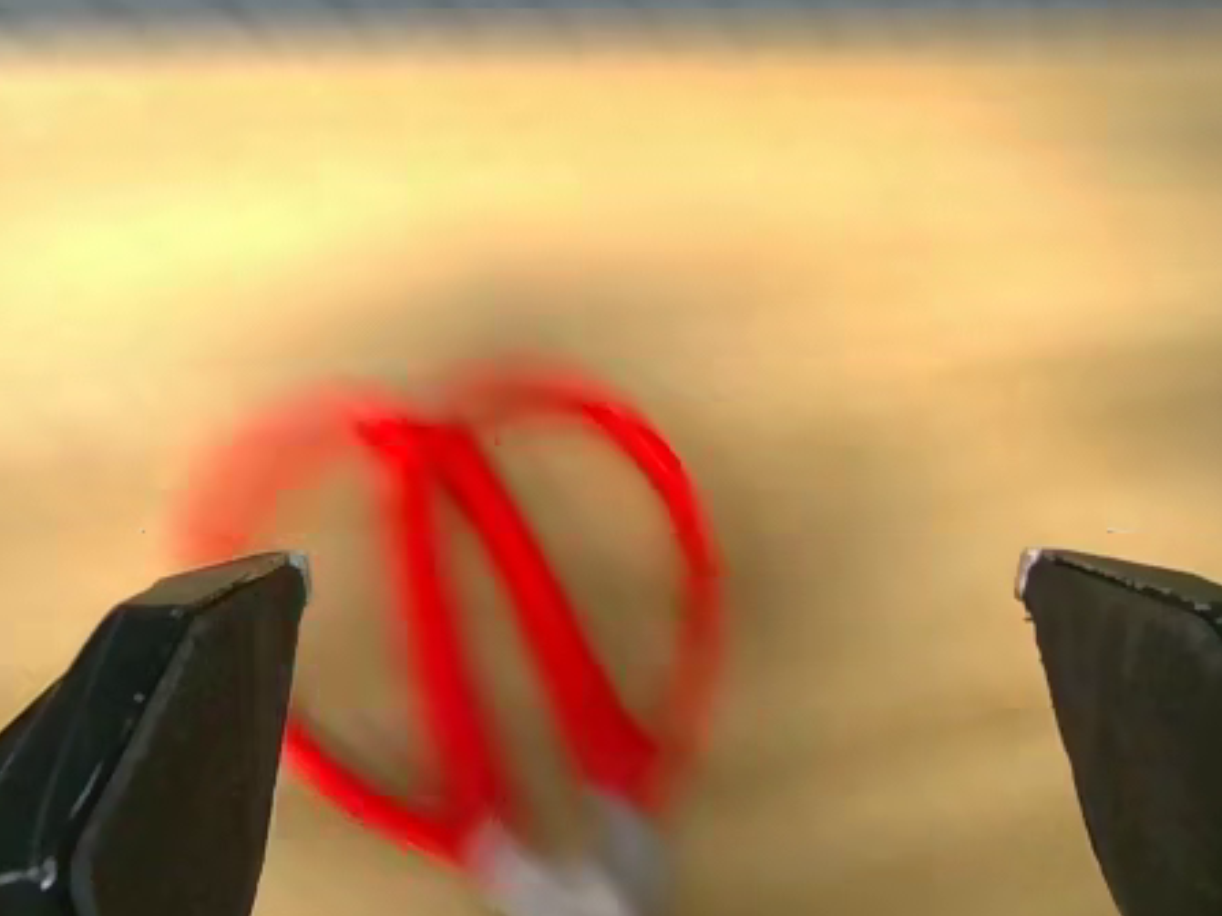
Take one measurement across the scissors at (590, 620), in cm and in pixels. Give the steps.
Physical span ≈ 8.5 cm
Edges: (393, 839), (698, 503)
Apparent span = √((698 − 393)² + (839 − 503)²) = 454 px
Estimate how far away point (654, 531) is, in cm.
21.0
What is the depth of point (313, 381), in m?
0.213
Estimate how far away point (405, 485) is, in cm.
20.3
